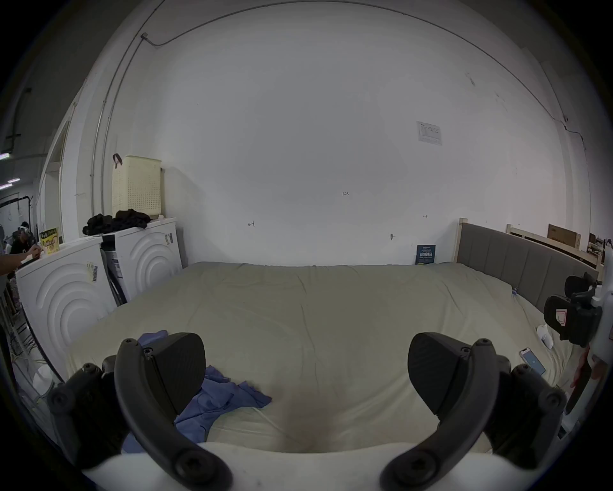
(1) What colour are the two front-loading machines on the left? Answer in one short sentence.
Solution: The two machines are white.
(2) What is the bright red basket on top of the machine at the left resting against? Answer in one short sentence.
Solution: The basket isn't bright red; it is cream or pale yellow, and it stands by the wall.
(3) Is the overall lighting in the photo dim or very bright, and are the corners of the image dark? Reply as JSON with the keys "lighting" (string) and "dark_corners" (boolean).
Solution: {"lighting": "dim", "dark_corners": true}
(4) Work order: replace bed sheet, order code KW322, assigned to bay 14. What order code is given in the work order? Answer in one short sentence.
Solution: The order code is KW322.
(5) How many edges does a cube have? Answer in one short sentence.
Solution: A cube has 12 edges.
(6) distance from camera to the surface at 458,167 (millimeters)? A rough figure will do.
Solution: 1009
